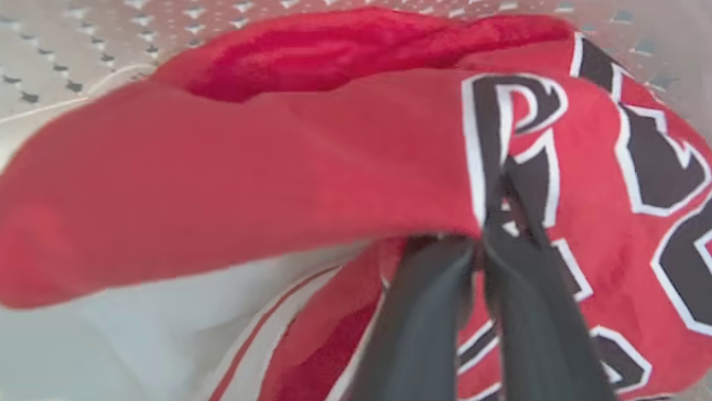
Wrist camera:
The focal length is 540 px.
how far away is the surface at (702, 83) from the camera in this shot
approximately 13.8 centimeters
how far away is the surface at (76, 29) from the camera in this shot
approximately 14.7 centimeters
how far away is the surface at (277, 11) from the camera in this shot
approximately 16.1 centimeters
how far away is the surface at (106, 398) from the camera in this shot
approximately 22.7 centimeters
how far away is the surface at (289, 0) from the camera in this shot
approximately 15.4 centimeters
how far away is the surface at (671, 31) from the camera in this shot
approximately 13.5 centimeters
